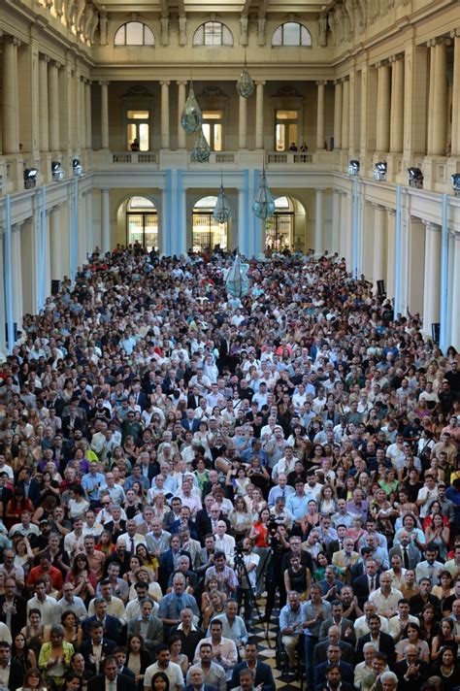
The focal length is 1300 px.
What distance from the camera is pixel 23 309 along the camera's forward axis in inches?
1382

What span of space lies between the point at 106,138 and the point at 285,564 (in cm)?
4230

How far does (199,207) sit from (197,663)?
158ft

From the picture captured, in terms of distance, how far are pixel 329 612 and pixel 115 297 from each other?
72.2 ft

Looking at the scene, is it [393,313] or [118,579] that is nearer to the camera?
[118,579]

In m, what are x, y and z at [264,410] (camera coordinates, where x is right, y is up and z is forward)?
(0.57, -1.07, 21.55)

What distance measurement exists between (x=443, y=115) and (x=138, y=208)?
2749cm

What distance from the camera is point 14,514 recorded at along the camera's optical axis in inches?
643

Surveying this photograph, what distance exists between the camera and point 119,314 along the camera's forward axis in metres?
31.6

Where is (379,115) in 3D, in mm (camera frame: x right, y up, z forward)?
(4852, 7427, 42125)

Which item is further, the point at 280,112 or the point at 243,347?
the point at 280,112

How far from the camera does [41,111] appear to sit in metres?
38.4

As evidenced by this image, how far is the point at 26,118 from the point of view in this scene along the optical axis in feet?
117

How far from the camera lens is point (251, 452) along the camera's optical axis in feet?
62.6

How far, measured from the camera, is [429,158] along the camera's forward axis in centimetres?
3231

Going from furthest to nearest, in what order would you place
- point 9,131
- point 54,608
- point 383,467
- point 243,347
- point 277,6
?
1. point 277,6
2. point 9,131
3. point 243,347
4. point 383,467
5. point 54,608

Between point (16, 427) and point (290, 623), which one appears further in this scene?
point (16, 427)

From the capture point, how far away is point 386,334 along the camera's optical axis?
2808cm

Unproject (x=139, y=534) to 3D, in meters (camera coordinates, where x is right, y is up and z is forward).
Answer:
(-1.05, -2.18, 15.02)

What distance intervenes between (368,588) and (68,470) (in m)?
5.01

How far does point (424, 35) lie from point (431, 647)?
24.6 m

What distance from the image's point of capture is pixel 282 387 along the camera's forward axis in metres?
22.4

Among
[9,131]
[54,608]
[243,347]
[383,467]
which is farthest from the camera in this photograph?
[9,131]
